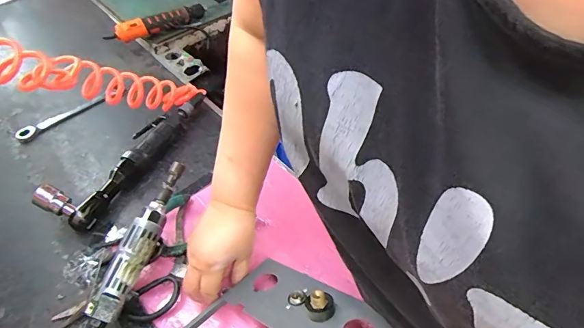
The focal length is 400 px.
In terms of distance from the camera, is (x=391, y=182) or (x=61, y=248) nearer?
(x=391, y=182)

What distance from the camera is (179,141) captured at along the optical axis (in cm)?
72.1

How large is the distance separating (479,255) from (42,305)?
546 mm

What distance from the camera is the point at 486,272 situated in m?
0.14

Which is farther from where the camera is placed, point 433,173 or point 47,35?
point 47,35

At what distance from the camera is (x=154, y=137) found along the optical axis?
680 millimetres

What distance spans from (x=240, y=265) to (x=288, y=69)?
332 mm

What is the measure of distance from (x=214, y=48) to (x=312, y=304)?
81.5cm

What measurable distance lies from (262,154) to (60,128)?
48.7 cm

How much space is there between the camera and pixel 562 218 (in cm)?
11.8

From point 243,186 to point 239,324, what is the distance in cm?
17.3

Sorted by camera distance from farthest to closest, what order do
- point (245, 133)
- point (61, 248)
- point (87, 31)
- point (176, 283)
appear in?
point (87, 31), point (61, 248), point (176, 283), point (245, 133)

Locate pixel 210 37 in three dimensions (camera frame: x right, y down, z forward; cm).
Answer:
(-21.2, -33.1, 103.7)

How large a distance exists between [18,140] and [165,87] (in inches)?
10.91

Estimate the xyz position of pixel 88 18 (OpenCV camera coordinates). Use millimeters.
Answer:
(-657, -472, 1282)

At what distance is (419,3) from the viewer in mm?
146

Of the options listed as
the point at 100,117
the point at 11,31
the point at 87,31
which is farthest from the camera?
the point at 87,31

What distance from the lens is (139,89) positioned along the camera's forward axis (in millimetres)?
678

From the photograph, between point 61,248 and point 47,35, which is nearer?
point 61,248

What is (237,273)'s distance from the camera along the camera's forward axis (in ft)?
1.61

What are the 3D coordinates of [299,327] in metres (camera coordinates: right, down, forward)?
(0.008, 0.172, 0.416)

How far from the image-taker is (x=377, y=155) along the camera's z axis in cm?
19.1

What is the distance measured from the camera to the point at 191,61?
35.47 inches
